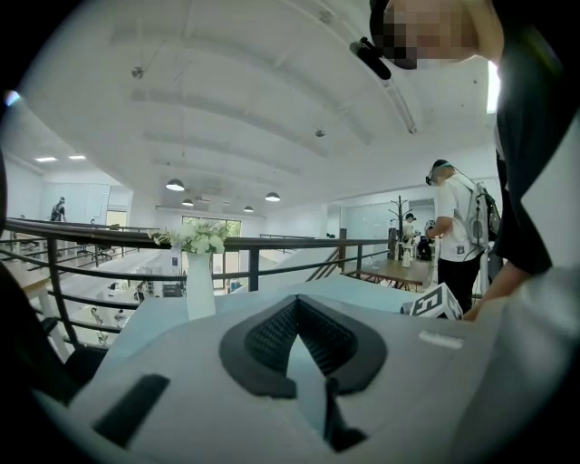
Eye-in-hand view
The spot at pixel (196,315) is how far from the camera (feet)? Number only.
1.1
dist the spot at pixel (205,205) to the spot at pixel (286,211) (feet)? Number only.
12.5
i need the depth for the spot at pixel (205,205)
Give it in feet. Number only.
18.5
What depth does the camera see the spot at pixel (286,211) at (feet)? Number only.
19.2
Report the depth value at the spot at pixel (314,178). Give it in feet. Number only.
16.1
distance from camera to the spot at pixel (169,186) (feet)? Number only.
9.3
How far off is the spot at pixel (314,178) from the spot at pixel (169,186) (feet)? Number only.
15.4
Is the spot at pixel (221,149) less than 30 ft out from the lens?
Yes.
